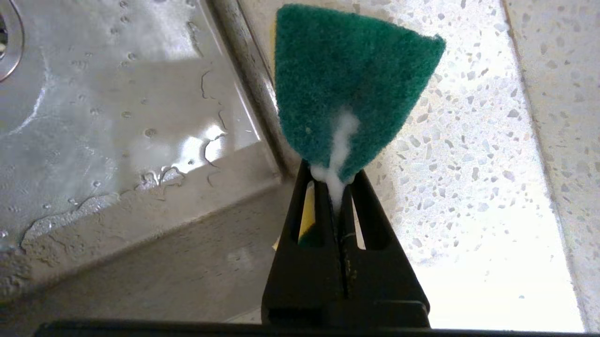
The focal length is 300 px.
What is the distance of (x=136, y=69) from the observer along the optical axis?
0.933 ft

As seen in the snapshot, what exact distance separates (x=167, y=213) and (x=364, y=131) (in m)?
0.28

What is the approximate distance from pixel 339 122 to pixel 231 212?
0.24 meters

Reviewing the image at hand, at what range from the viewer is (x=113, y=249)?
1.026 ft

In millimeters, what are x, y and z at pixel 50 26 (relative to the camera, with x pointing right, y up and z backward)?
(-227, 131, -267)

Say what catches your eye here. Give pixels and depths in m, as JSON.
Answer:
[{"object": "folded green-faced sponge", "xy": [349, 79], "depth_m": 0.101}]

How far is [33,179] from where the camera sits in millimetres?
290

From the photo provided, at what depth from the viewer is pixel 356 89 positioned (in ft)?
0.33

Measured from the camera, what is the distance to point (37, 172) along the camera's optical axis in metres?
0.29

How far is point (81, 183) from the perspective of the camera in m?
0.30

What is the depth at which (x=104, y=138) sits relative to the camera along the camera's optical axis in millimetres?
293

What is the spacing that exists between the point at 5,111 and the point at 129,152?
0.11m

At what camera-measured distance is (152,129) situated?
0.981 ft

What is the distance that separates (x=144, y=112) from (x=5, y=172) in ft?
0.47

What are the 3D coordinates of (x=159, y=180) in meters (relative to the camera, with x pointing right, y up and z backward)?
(-0.149, -0.010, -0.312)

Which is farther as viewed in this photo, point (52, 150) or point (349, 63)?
point (52, 150)

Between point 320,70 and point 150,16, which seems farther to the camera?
point 150,16
